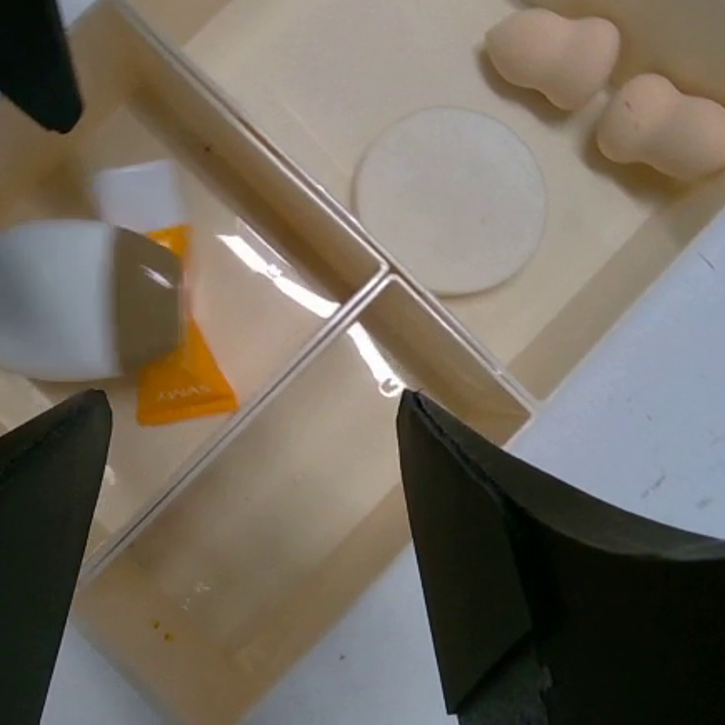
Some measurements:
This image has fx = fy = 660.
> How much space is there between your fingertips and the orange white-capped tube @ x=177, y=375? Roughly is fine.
around 5 inches
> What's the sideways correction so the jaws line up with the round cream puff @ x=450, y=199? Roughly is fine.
right: 3 inches
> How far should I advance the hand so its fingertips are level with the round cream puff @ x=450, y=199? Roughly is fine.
around 6 inches
